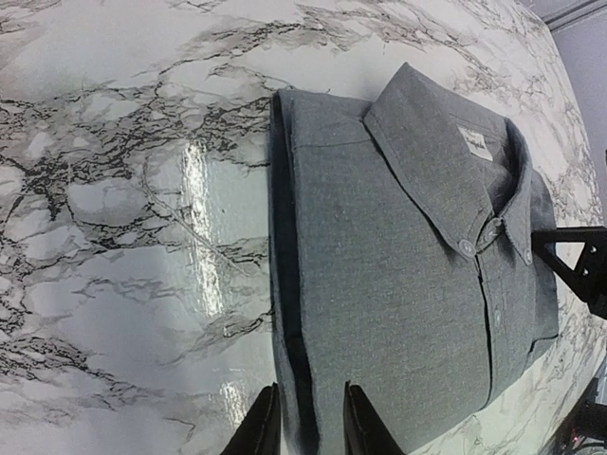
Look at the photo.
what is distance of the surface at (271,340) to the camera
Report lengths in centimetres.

15.7 cm

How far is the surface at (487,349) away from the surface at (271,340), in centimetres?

13.9 cm

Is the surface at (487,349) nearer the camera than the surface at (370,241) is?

no

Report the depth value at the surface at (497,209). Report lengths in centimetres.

19.3 cm

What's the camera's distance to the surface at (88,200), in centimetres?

12.4 cm

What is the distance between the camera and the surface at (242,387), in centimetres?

14.8 cm

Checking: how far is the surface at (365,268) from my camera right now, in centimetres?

14.9 cm

